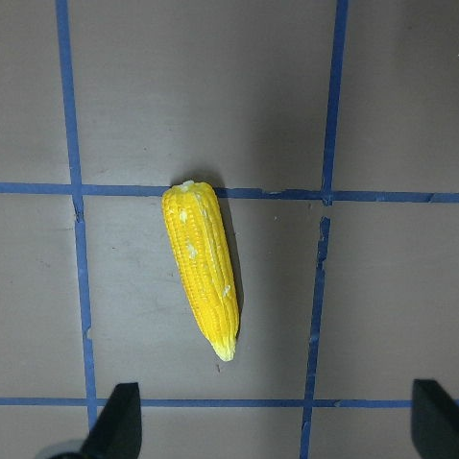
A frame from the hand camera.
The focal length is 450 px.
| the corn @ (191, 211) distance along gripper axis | 0.224 m |
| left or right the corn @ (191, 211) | left |
